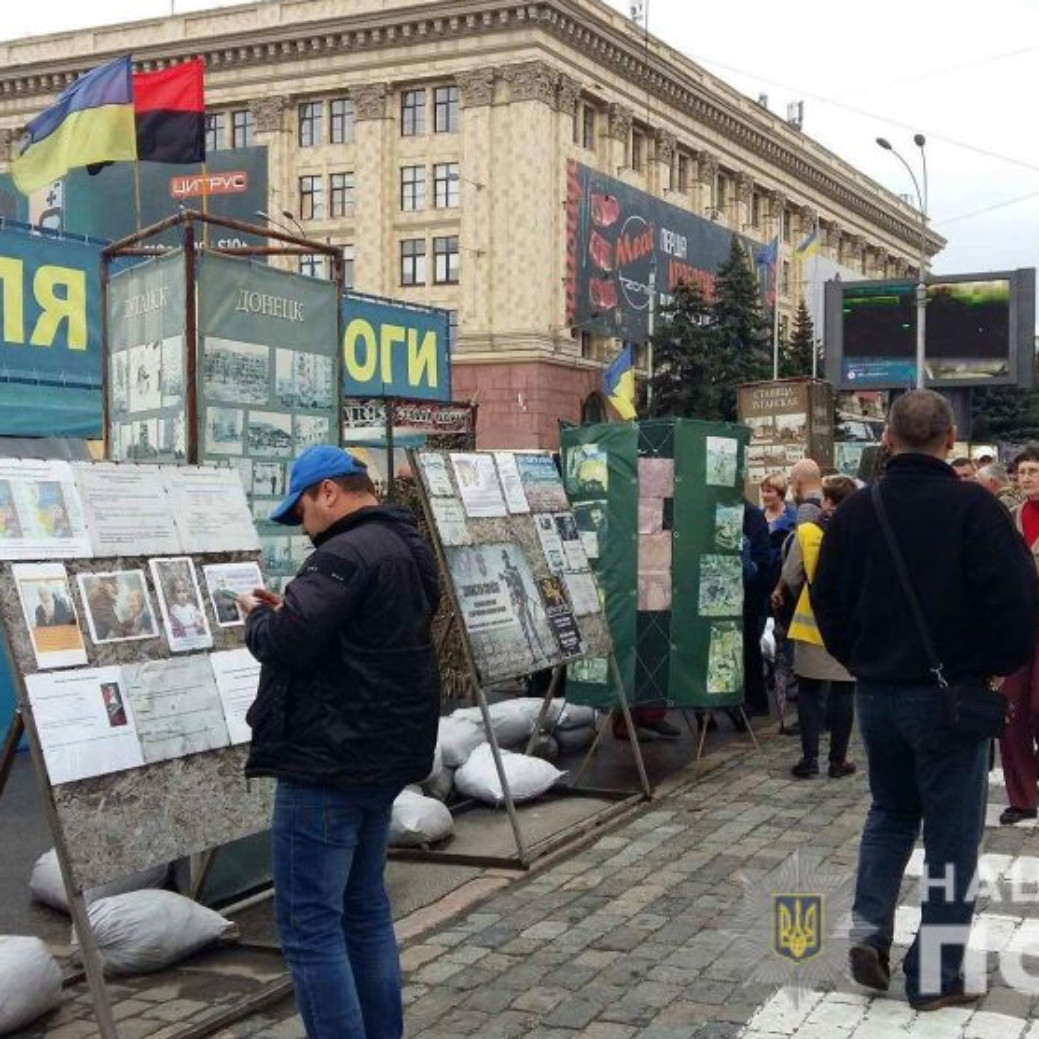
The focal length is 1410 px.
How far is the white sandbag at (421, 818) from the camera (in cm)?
693.4
